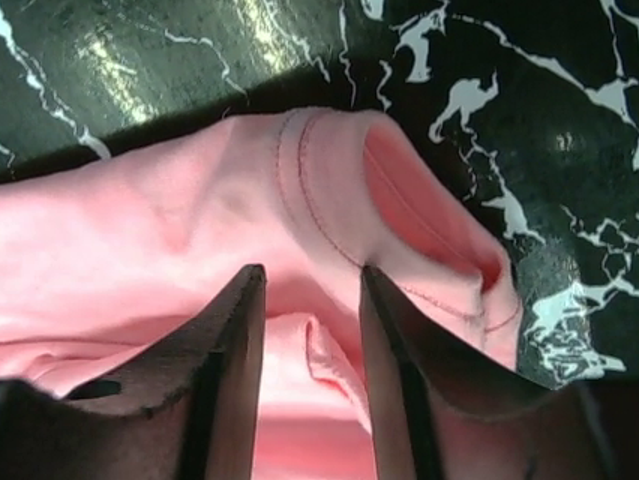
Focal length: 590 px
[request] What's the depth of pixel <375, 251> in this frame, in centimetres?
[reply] Roughly 15.0 cm.
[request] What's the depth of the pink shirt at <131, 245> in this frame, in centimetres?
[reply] Roughly 18.7 cm.
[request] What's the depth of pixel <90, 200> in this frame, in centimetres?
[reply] Roughly 18.1 cm.
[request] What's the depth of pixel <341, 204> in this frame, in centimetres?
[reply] Roughly 14.7 cm.
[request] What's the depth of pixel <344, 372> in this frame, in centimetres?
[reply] Roughly 18.4 cm.
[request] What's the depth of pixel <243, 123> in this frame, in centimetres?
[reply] Roughly 15.5 cm.
